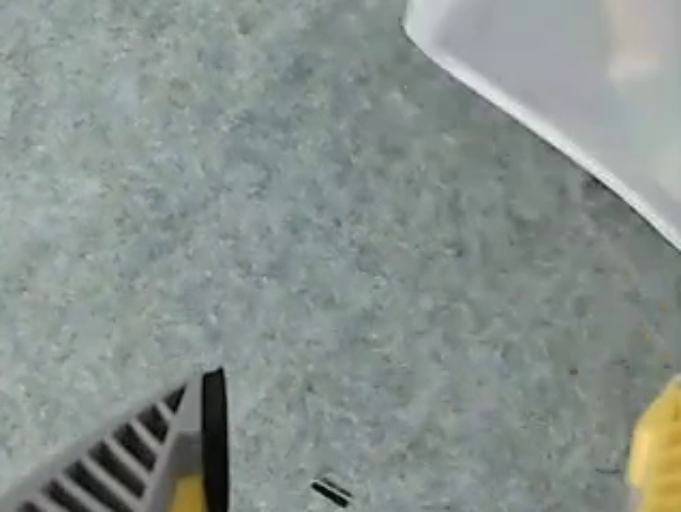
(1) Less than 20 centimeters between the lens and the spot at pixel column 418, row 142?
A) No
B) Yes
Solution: A)
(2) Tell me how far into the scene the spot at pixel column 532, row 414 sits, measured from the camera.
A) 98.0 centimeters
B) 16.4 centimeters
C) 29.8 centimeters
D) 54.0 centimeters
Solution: C)
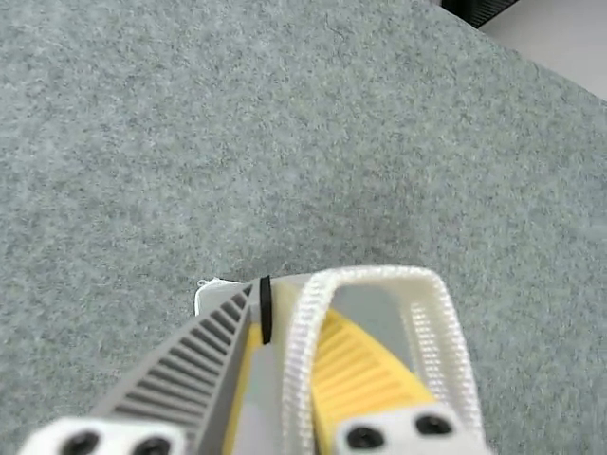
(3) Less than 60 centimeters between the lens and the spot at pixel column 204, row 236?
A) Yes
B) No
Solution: A)
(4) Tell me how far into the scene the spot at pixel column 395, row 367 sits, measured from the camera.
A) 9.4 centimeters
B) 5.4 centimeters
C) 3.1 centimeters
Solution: A)
